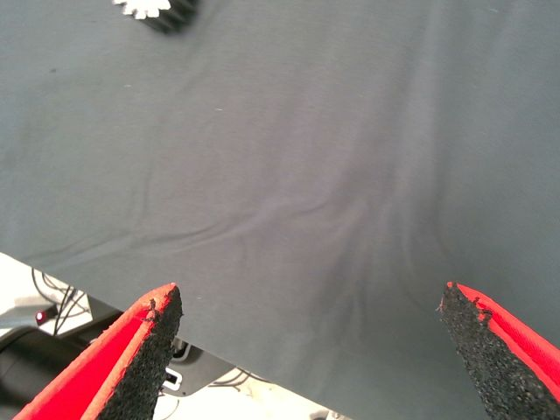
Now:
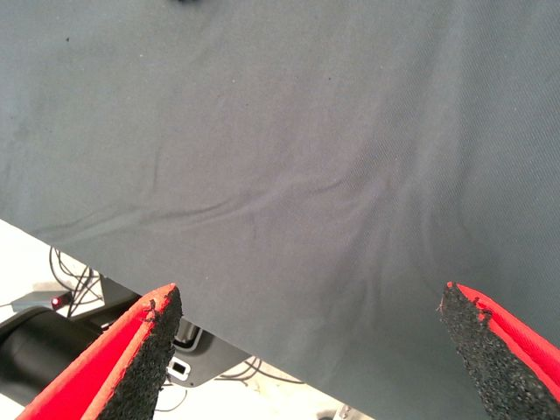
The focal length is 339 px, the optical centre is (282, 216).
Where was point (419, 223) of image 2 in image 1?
[400, 241]
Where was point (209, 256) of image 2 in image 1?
[201, 277]
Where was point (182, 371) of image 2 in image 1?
[174, 381]
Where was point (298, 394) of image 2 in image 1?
[291, 398]
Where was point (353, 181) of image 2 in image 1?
[336, 203]
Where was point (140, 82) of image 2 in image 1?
[127, 111]
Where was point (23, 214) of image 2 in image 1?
[11, 241]
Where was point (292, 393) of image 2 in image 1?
[285, 397]
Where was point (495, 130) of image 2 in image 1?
[467, 153]
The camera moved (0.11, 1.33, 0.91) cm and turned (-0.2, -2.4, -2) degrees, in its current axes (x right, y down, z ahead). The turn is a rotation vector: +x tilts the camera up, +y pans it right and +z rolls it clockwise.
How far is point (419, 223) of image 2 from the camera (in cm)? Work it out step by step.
Match in image 1: (400, 241)
Lens distortion: small
Without the rotation = (400, 241) rotated by (0.2, 2.4, 2) degrees = (415, 245)
Disparity in y = 245 - 223 = 22 px
Pixels from centre = 245 - 216 = 29 px
Depth = (focal length * move down - pixels from centre * move ahead) / disparity = (339 * 1.33 - 29 * 0.91) / 22 = (450.87 - 26.39) / 22 = 424.48 / 22 = 19.3 cm
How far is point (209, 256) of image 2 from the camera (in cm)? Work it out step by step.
Match in image 1: (201, 277)
Lens distortion: small
Without the rotation = (201, 277) rotated by (0.2, 2.4, 2) degrees = (214, 273)
Disparity in y = 273 - 256 = 17 px
Pixels from centre = 273 - 216 = 57 px
Depth = (focal length * move down - pixels from centre * move ahead) / disparity = (339 * 1.33 - 57 * 0.91) / 17 = (450.87 - 51.87) / 17 = 399 / 17 = 23.5 cm
